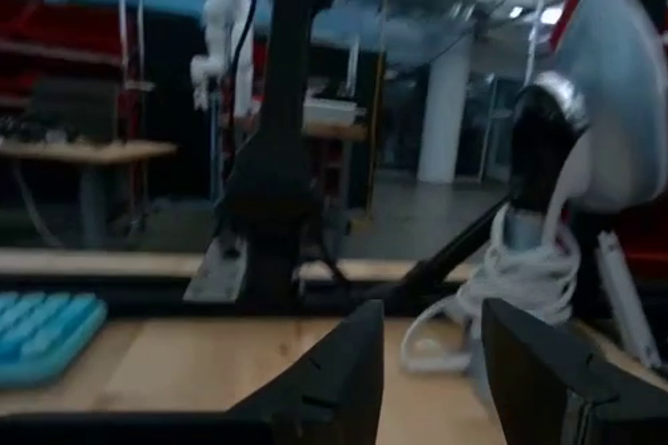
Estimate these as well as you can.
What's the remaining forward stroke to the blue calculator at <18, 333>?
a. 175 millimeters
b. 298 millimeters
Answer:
a
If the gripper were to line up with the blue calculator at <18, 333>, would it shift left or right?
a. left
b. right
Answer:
a
